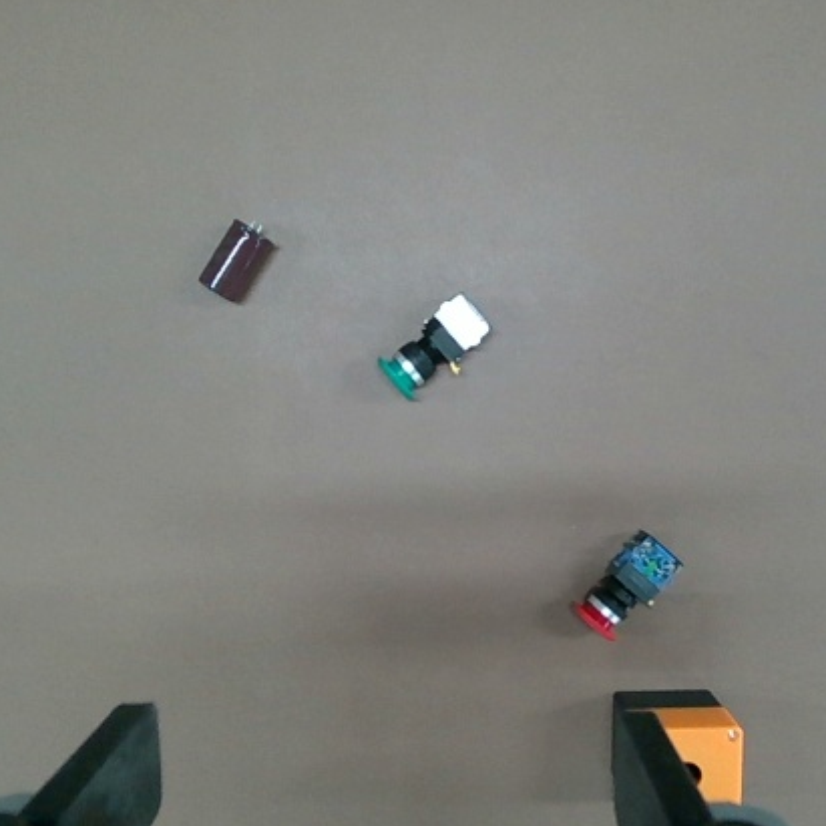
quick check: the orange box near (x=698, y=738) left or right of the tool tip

right

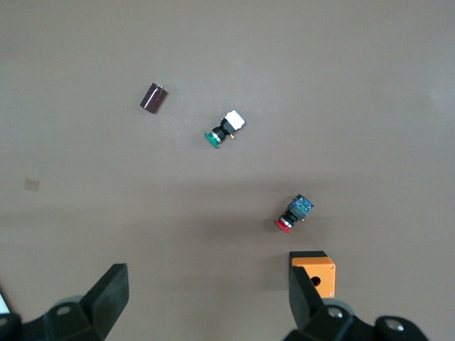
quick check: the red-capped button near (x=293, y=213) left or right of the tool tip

right

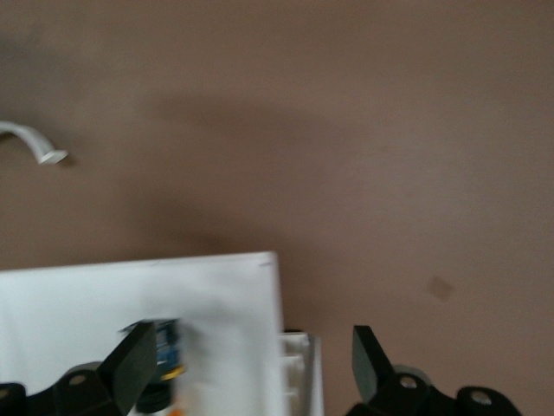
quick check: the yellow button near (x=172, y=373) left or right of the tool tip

left

